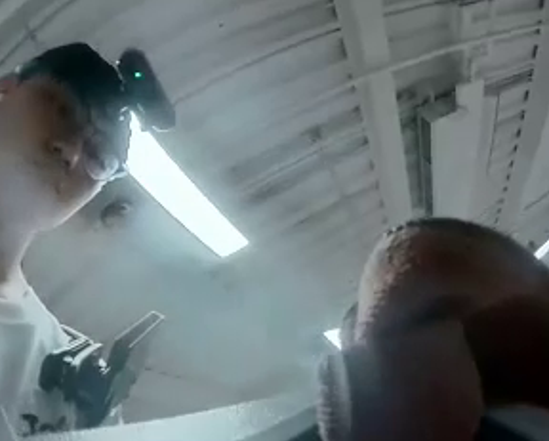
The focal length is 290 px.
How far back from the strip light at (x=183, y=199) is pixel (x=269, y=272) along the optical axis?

4.9 feet

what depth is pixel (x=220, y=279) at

9.2 feet

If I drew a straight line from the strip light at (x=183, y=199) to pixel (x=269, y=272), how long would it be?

5.5 feet

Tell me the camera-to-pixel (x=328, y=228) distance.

8.9 feet

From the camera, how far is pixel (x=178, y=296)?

9.1 feet

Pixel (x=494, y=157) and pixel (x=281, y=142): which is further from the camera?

pixel (x=494, y=157)

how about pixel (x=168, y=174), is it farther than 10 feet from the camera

no

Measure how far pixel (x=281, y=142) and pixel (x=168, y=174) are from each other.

3.0 feet

